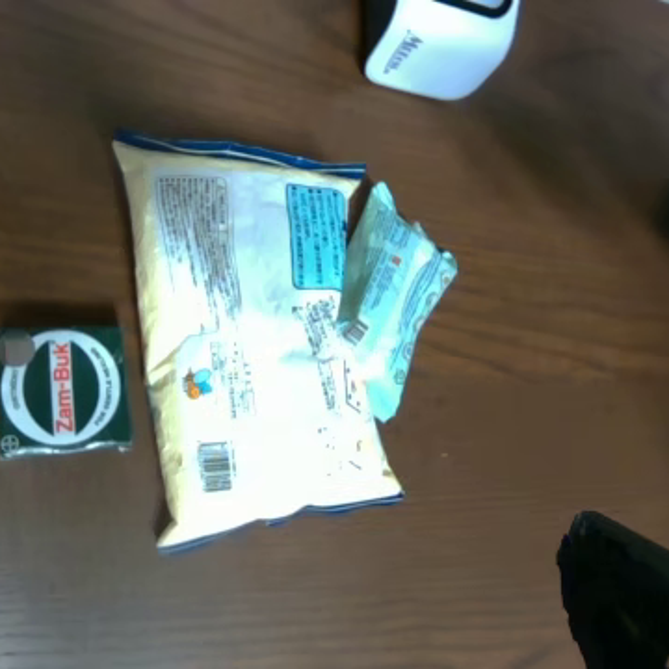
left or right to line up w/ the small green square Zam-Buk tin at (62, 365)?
left
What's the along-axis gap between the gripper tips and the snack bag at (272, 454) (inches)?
7 in
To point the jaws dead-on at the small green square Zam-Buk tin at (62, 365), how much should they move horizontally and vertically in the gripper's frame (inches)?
left: 4 in, down: 3 in
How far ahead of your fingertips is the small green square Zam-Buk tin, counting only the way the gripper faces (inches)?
7 in
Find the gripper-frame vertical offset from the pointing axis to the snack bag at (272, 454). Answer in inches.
down: 5 in
